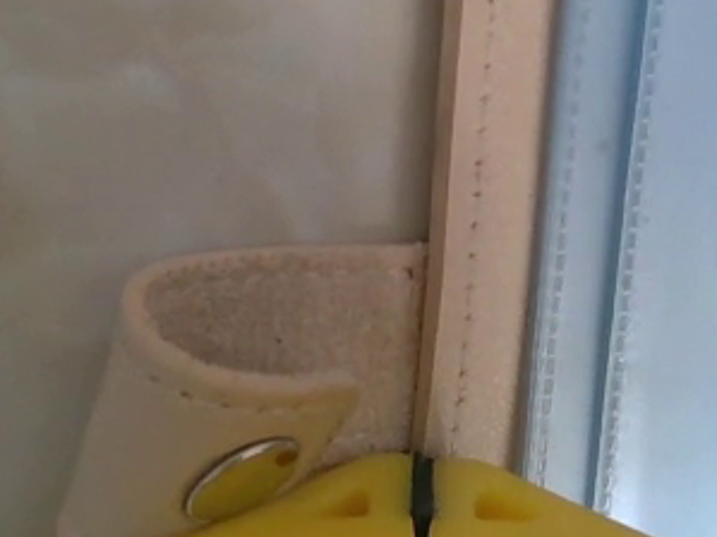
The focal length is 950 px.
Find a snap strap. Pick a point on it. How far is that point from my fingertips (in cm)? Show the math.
Where the fingertips would meet: pixel (423, 508), depth ≈ 9.4 cm
Snap strap: pixel (231, 396), depth ≈ 7.6 cm
Ahead = object depth - fingertip depth = 7.6 - 9.4 = -1.8 cm
Right of the fingertips ≈ -1.6 cm
Down from the fingertips ≈ -1.5 cm
Total distance = √(ahead² + right² + down²) = √((-1.8)² + (-1.6)² + (-1.5)²) = 2.8 cm
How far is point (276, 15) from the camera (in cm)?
8.2
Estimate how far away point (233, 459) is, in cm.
7.7
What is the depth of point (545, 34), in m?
0.088
